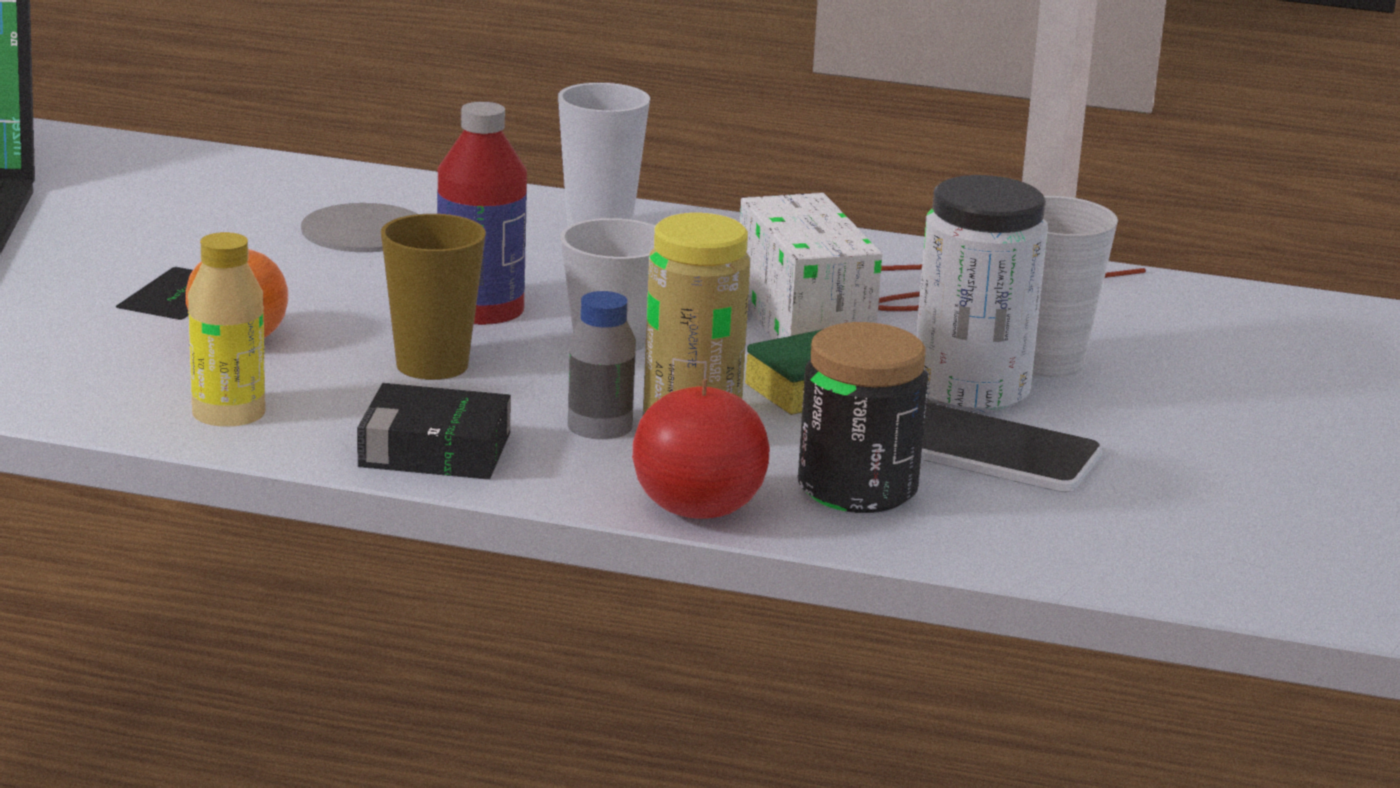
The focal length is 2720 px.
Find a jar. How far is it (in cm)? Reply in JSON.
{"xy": [696, 305], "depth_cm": 171.5}
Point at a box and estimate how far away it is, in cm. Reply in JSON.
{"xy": [434, 431], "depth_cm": 169.6}
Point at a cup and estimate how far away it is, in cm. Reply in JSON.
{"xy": [432, 291], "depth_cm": 180.3}
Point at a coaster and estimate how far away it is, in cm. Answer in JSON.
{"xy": [350, 226], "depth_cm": 208.0}
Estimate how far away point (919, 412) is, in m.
1.671
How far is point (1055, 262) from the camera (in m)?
1.845
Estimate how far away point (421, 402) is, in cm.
173.5
